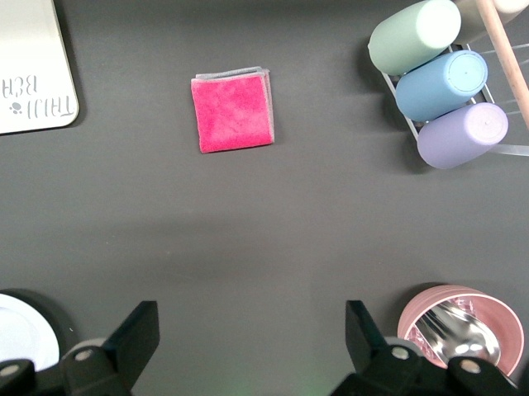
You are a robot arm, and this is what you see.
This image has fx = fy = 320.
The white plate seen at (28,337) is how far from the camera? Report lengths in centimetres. 59.1 cm
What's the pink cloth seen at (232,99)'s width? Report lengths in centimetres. 12.1 cm
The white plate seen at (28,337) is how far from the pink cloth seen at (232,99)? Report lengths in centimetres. 57.8 cm
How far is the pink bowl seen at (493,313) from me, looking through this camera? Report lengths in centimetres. 53.3 cm
